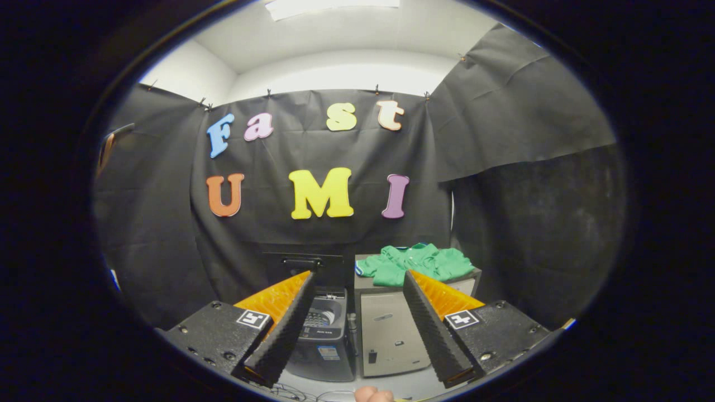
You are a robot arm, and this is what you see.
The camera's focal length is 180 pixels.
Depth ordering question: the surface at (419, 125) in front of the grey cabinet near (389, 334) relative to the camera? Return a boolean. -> False
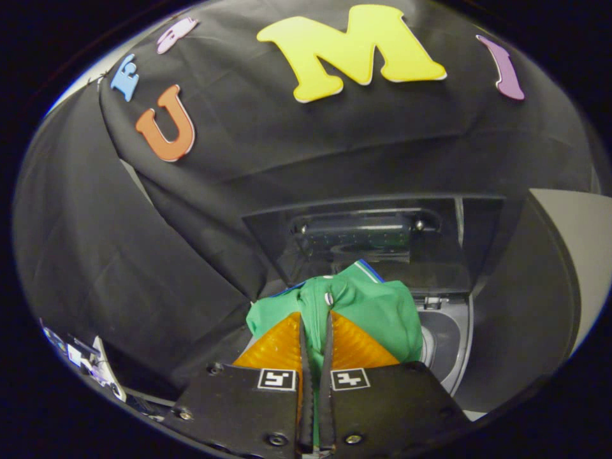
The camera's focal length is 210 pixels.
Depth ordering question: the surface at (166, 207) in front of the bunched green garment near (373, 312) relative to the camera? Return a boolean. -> False
